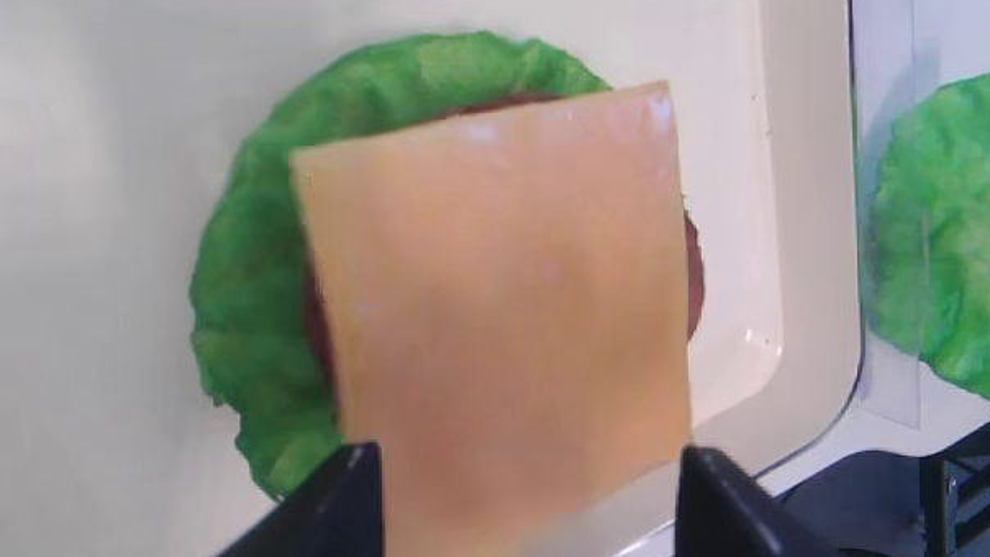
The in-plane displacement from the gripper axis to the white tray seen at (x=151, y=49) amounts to 75 millimetres to the left and 56 millimetres up.
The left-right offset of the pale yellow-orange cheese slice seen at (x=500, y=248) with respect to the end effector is 6 millimetres to the left.
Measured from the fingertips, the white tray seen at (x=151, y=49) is 116 millimetres away.
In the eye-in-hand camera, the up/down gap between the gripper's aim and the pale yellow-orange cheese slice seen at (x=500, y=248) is 22 millimetres up.
